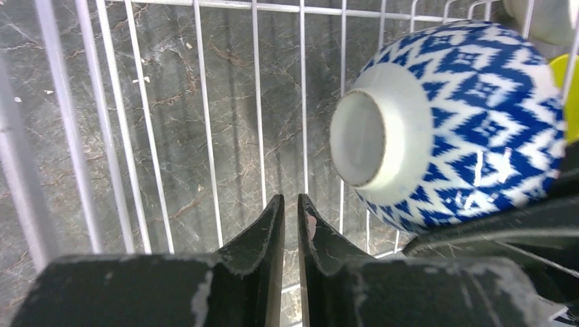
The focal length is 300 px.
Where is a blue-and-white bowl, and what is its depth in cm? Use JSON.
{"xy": [447, 129], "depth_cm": 11.3}
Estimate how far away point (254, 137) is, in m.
0.205
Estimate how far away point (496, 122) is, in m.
0.107
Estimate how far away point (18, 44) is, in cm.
14.2
